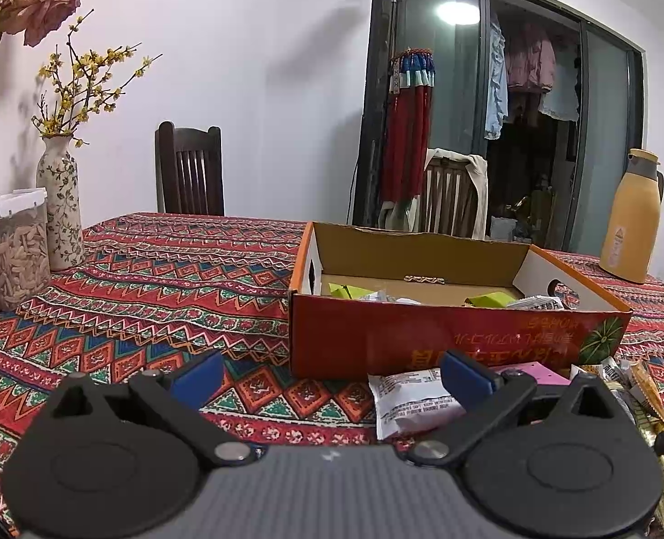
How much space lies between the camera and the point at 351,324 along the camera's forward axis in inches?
9.03

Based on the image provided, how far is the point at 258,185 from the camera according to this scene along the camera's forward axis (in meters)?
1.896

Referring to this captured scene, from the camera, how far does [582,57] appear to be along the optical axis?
1661mm

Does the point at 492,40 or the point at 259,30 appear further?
the point at 492,40

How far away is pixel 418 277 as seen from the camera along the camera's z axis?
46.0 centimetres

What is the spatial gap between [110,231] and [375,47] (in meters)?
1.788

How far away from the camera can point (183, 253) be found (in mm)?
491

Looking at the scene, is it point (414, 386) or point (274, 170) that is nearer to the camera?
point (414, 386)

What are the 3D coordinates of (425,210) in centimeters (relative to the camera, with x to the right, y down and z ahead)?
(48.0, -30.4, 168.0)

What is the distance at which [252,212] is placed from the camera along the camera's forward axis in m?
1.853

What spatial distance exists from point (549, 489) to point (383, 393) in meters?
0.180

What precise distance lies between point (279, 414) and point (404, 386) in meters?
0.085

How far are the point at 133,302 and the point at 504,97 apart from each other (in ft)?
9.673

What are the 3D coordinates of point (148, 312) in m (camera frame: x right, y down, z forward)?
(-0.187, 0.044, 0.311)

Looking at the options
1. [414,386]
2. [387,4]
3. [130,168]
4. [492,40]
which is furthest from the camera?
[492,40]

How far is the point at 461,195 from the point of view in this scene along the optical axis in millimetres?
1667

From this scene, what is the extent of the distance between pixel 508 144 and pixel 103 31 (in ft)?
12.291

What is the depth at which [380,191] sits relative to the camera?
167.6cm

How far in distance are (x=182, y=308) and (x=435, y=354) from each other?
0.806 feet

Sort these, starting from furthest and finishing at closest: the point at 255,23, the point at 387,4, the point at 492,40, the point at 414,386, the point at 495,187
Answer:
the point at 495,187 → the point at 492,40 → the point at 387,4 → the point at 255,23 → the point at 414,386

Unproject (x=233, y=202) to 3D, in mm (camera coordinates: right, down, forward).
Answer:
(-459, -309, 1513)

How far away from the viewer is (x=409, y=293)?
0.427 m
